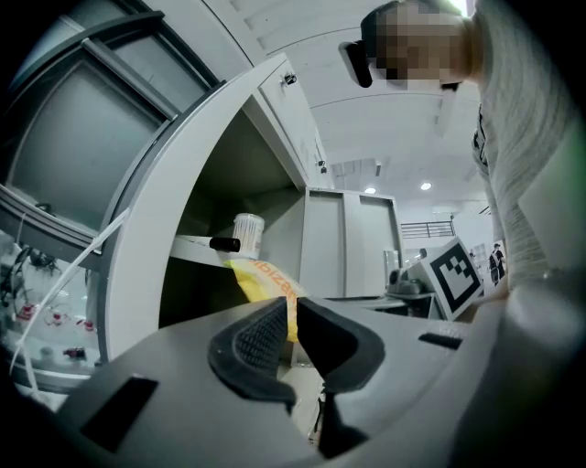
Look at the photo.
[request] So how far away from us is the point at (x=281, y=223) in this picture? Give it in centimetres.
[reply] 36.8
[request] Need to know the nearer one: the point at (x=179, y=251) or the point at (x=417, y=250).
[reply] point at (x=179, y=251)
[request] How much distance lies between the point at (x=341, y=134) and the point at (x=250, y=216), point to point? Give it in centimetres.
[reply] 195.2
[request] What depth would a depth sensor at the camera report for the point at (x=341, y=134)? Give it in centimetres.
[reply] 153.9
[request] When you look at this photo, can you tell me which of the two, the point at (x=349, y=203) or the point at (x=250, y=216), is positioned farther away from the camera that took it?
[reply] point at (x=349, y=203)
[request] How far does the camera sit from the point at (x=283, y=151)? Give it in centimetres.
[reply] 24.7
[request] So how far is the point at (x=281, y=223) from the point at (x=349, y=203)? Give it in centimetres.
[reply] 18.4
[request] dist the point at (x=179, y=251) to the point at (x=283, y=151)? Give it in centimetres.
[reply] 24.2
